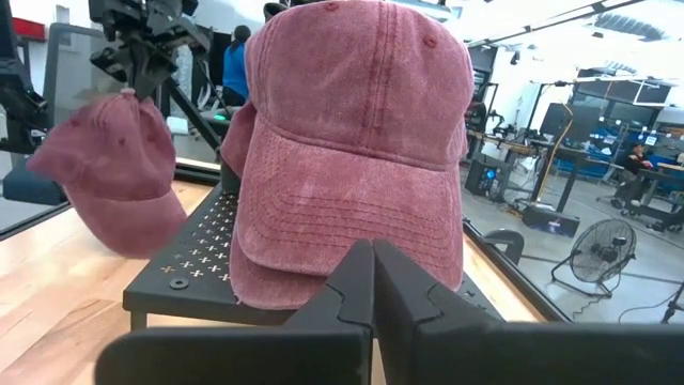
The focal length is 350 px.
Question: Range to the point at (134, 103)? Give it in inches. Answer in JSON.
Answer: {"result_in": 16.3}

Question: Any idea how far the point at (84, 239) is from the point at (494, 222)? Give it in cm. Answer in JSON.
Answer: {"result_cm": 417.4}

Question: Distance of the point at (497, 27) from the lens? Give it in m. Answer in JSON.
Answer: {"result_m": 5.026}

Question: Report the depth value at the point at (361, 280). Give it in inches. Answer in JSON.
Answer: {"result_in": 3.0}

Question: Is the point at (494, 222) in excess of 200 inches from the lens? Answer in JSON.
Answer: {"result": false}

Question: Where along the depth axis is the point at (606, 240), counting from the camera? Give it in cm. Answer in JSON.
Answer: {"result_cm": 264.3}

